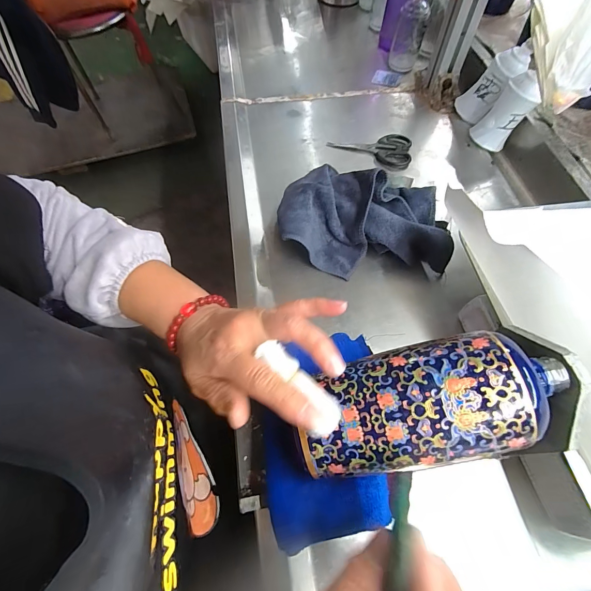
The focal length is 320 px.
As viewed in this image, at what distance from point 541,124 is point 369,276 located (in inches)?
15.47

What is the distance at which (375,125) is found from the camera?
1.877 ft

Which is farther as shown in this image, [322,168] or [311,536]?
[322,168]

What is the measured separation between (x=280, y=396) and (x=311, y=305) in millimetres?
78

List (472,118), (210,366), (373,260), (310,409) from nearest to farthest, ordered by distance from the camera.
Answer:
(310,409) < (210,366) < (373,260) < (472,118)

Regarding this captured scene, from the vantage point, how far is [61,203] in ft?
0.969

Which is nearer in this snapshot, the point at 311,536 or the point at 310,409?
the point at 310,409

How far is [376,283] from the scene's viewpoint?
15.93 inches

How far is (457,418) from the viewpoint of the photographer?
0.200 metres

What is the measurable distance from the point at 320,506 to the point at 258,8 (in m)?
0.977

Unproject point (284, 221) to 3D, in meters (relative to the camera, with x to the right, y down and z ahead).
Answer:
(-0.014, -0.093, 0.402)

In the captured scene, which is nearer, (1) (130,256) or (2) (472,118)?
(1) (130,256)

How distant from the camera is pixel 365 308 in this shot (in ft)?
1.271

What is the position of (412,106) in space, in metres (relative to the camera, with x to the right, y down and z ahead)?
(0.218, -0.351, 0.596)

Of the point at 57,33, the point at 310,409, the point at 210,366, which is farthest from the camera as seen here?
the point at 57,33

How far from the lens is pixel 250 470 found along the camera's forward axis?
288 mm

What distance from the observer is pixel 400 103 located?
593 mm

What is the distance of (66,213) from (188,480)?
0.274 metres

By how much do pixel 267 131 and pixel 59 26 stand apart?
1.155 metres

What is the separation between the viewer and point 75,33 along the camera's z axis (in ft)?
3.789

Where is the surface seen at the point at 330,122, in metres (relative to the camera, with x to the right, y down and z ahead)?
(0.062, -0.308, 0.574)

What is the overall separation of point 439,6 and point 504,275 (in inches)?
25.33

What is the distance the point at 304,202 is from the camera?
40.6 cm
